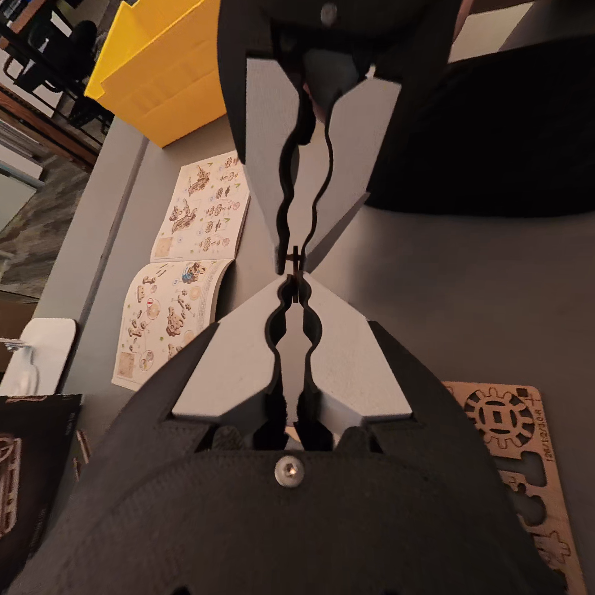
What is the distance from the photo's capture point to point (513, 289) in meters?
0.153

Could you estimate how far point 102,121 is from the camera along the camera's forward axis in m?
2.070

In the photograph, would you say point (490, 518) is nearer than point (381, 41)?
Yes

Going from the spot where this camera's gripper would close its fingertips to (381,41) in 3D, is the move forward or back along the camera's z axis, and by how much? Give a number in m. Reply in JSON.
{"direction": "back", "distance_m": 0.058}

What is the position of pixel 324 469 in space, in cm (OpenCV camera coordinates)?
(0.6, 3.5, 5.0)

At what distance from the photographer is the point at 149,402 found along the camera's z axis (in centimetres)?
6.7

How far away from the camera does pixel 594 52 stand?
15.4 cm

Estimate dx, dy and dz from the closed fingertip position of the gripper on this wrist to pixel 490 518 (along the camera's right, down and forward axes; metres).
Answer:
(0.037, 0.056, -0.106)

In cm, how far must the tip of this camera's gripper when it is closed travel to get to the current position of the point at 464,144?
14.9

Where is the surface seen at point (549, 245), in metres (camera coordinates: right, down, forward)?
(0.154, -0.031, 0.152)

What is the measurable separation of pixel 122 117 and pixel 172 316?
0.314 meters

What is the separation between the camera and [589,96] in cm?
14.8

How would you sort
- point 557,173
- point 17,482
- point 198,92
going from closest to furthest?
point 557,173
point 17,482
point 198,92

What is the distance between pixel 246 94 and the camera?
0.363 ft

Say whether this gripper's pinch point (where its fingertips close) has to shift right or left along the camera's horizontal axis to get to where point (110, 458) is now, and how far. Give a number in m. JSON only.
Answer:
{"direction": "left", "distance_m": 0.041}

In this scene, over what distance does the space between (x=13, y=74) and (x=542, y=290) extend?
4425mm

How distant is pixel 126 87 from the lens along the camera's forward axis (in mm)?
314

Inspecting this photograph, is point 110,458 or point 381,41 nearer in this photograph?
point 110,458

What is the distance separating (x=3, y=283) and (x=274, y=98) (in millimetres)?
4000

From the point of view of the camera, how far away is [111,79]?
305mm

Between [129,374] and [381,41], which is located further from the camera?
[129,374]

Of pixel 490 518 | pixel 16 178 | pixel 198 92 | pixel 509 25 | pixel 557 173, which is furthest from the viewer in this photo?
pixel 16 178

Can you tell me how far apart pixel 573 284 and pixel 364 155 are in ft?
0.465

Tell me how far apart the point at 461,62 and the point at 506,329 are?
8.03 inches

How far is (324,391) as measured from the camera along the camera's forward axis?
70mm

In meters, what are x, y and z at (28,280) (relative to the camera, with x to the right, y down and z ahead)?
(-2.542, -0.160, 2.361)

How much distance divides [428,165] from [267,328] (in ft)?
0.572
